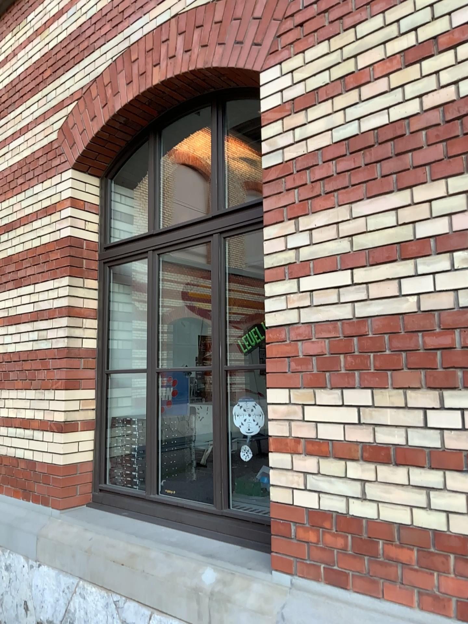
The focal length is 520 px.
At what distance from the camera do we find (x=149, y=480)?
3375 millimetres

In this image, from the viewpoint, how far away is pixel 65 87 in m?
3.85

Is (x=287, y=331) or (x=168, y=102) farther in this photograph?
(x=168, y=102)

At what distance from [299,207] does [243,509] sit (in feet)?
5.44

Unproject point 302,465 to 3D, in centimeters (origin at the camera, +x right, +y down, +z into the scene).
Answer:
(29, 68, 219)

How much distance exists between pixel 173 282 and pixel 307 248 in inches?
110

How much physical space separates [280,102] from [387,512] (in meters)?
1.86

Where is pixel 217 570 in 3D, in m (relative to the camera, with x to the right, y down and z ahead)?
(-0.07, 1.23, 2.40)

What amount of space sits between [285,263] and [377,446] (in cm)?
88

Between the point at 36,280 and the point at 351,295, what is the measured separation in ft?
8.66

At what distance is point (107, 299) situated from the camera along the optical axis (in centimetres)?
379

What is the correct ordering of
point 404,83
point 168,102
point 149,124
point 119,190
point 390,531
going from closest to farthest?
point 390,531 < point 404,83 < point 168,102 < point 149,124 < point 119,190

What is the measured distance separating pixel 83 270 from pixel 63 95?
135cm

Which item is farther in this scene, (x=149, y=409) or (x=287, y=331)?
(x=149, y=409)

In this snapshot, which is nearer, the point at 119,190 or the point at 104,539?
the point at 104,539

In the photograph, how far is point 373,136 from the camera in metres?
2.13

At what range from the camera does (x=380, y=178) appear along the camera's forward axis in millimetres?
2088

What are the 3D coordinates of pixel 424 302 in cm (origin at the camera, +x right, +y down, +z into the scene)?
(71, -1, 191)

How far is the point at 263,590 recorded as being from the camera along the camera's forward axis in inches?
86.9

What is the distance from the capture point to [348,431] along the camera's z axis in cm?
207

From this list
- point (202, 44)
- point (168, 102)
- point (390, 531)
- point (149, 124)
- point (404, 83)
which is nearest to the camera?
point (390, 531)

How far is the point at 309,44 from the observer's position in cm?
238

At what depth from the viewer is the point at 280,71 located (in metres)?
2.48
